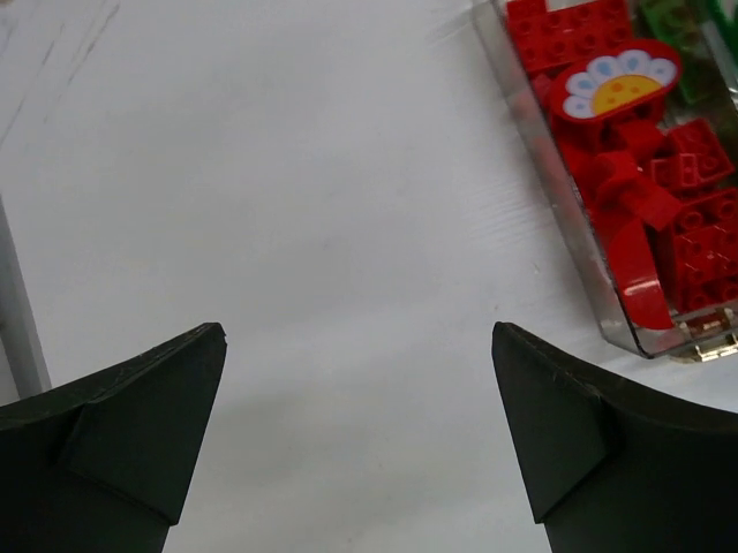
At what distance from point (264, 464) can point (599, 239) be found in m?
0.253

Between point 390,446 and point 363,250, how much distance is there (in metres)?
0.128

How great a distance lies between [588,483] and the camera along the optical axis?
84 mm

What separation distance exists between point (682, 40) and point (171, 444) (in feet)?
0.925

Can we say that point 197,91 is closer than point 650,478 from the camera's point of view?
No

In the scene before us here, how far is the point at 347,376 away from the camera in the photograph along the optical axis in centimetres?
29.8

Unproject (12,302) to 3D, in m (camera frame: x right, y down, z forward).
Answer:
(-0.293, 0.016, 0.363)

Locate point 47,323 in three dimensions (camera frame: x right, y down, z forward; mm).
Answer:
(-257, 32, 353)

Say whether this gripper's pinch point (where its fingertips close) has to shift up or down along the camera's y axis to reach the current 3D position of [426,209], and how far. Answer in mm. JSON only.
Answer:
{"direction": "up", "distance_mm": 63}

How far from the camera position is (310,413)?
303 millimetres

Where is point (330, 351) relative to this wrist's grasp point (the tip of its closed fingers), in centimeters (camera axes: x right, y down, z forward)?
(-2.2, 3.0, 15.1)

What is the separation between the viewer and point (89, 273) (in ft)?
1.131

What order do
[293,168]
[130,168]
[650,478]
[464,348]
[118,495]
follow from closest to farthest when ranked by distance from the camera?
[650,478]
[118,495]
[464,348]
[293,168]
[130,168]

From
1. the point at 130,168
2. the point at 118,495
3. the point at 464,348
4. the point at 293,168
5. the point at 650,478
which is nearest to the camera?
the point at 650,478

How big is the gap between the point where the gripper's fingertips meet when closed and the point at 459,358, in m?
0.149

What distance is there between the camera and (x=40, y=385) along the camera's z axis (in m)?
0.354

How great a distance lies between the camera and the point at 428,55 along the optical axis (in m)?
0.289

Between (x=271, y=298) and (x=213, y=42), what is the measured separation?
19.2 cm

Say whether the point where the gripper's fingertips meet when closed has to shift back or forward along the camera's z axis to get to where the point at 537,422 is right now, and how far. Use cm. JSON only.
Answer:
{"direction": "back", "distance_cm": 4.0}

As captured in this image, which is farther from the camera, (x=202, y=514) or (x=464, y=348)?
(x=202, y=514)

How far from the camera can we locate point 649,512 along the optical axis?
0.221 feet

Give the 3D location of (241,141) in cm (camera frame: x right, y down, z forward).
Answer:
(-9.2, -10.0, 31.8)

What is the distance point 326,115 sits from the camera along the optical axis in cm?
30.4

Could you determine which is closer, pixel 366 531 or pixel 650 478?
pixel 650 478

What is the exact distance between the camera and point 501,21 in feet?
0.909

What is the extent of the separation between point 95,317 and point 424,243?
0.257m
